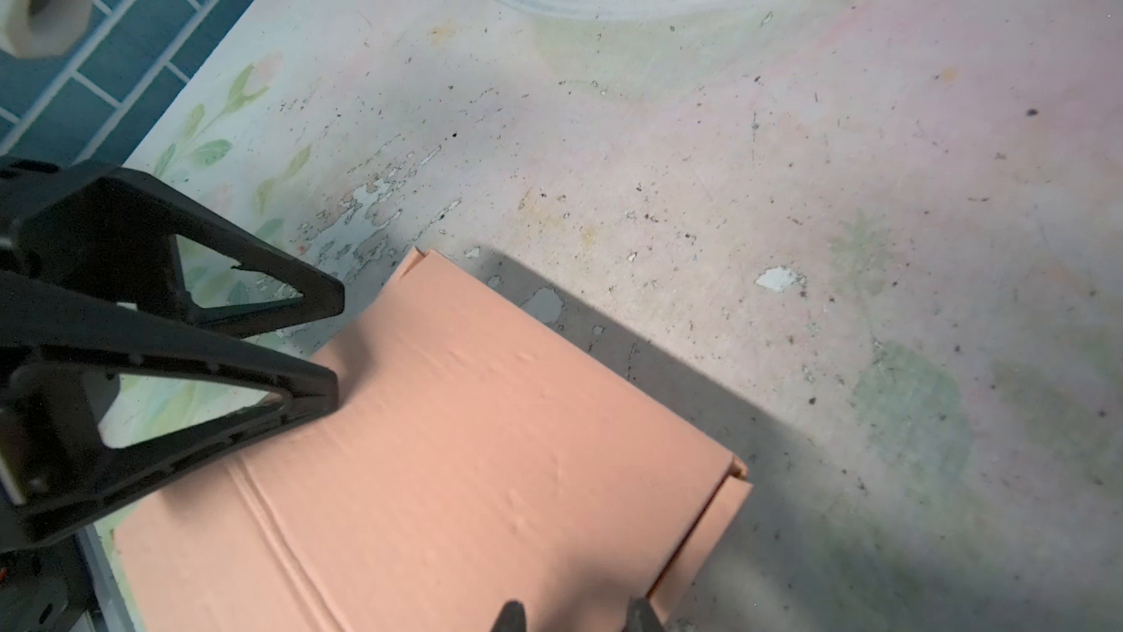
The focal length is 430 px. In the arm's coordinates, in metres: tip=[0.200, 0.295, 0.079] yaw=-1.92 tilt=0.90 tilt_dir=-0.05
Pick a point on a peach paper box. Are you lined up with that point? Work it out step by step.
Peach paper box: at (328, 563)
Spot straight below the gripper: (584, 614)
Gap right in the image ~ -0.076 m
Gap up in the image ~ 0.012 m
Image right, in the arm's axes = (cos(yaw), sin(yaw)) = (cos(-1.92), sin(-1.92)) = (-0.342, -0.940)
Image up, in the arm's axes = (-sin(yaw), cos(yaw)) = (0.940, -0.342)
Move = gap right * image right + gap up * image up = -0.076 * (-0.342, -0.940) + 0.012 * (0.940, -0.342) = (0.037, 0.067) m
New position = tip + move = (0.200, 0.295) + (0.037, 0.067) = (0.237, 0.362) m
Length of the move = sqrt(0.037**2 + 0.067**2) = 0.077 m
Lined up (within 0.02 m)? 0.077 >= 0.02, so no
